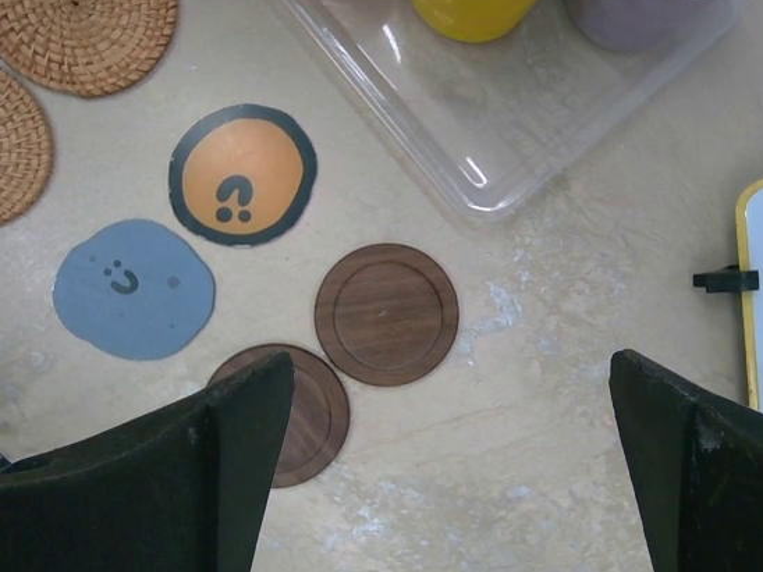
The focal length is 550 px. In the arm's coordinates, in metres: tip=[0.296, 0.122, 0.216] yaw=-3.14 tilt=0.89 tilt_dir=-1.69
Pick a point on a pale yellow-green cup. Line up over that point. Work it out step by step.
Pale yellow-green cup: pixel (471, 2)
Going straight down, the gripper lands at: (406, 324)
Gap right in the image ≈ 0.031 m
Gap up in the image ≈ 0.176 m
Image right, in the arm's axes = (cos(yaw), sin(yaw)) = (cos(-3.14), sin(-3.14)) = (-1.000, -0.002)
Image up, in the arm's axes = (-sin(yaw), cos(yaw)) = (0.002, -1.000)
Move = gap right × image right + gap up × image up = 0.031 × (-1.000, -0.002) + 0.176 × (0.002, -1.000) = (-0.031, -0.176) m
Target = tip + move = (0.296, 0.122) + (-0.031, -0.176) = (0.265, -0.054) m
Distance to move = √((-0.031)² + (-0.176)²) = 0.179 m
Lined up before the move (within 0.02 m)? 0.179 ≥ 0.02, so no
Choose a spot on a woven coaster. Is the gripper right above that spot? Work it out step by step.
Woven coaster: pixel (85, 24)
Going straight down, the gripper lands at: (406, 324)
Gap right in the image ≈ -0.187 m
Gap up in the image ≈ 0.176 m
Image right, in the arm's axes = (cos(yaw), sin(yaw)) = (cos(-3.14), sin(-3.14)) = (-1.000, -0.002)
Image up, in the arm's axes = (-sin(yaw), cos(yaw)) = (0.002, -1.000)
Move = gap right × image right + gap up × image up = -0.187 × (-1.000, -0.002) + 0.176 × (0.002, -1.000) = (0.187, -0.176) m
Target = tip + move = (0.296, 0.122) + (0.187, -0.176) = (0.483, -0.054) m
Distance to move = √(0.187² + (-0.176)²) = 0.257 m
Lined up (within 0.02 m)? 0.257 ≥ 0.02, so no
